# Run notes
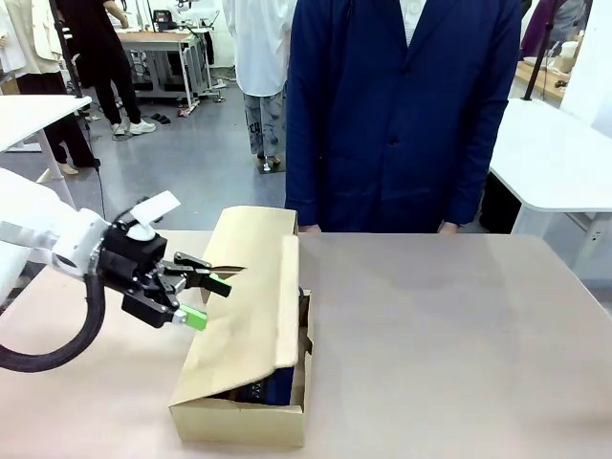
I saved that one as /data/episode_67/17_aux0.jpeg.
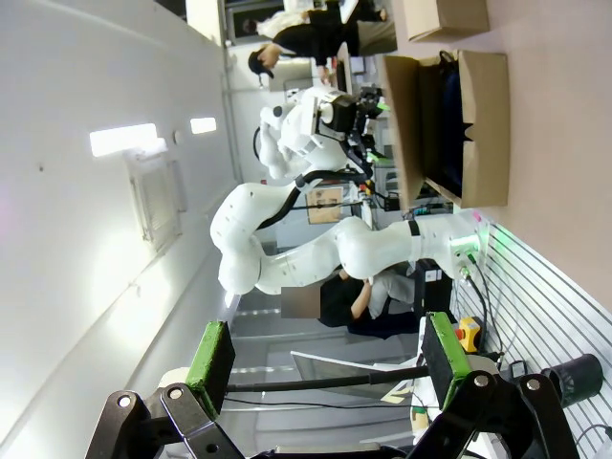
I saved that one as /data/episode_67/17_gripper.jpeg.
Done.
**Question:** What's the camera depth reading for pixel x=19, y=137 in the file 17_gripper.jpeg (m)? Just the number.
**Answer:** 1.329

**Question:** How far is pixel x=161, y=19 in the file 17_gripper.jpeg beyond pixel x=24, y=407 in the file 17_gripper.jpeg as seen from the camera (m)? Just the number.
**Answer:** 1.811

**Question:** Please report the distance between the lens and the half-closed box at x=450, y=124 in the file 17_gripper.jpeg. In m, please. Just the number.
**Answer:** 0.533

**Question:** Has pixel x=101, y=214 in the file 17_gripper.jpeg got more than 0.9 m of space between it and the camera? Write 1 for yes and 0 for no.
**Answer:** 1

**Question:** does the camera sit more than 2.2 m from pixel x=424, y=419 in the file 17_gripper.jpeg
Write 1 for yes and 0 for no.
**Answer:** 0

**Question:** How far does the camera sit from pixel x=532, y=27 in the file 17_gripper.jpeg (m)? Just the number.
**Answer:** 0.323

